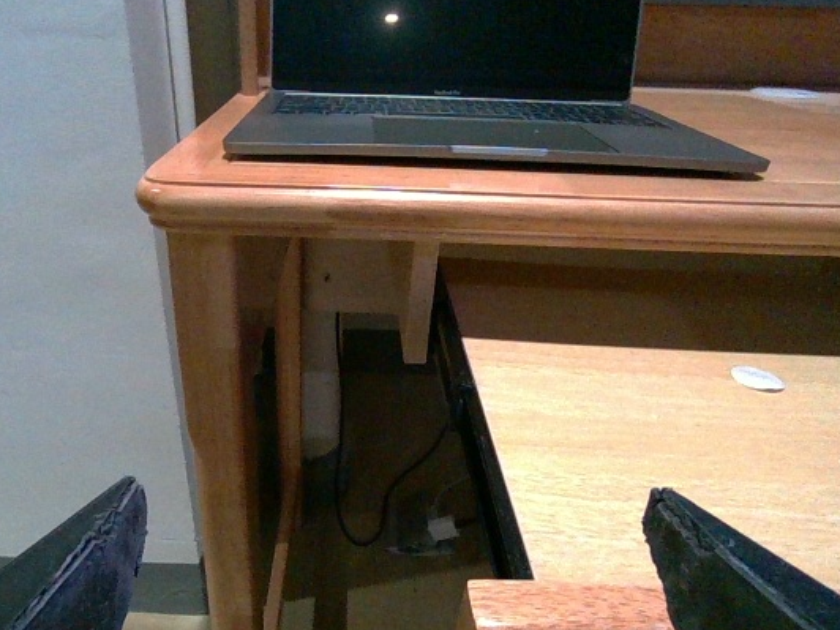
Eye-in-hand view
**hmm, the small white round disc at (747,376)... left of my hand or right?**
right

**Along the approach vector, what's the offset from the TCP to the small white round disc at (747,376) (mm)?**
209

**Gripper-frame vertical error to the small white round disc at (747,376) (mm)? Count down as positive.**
98

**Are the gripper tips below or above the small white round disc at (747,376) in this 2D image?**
below

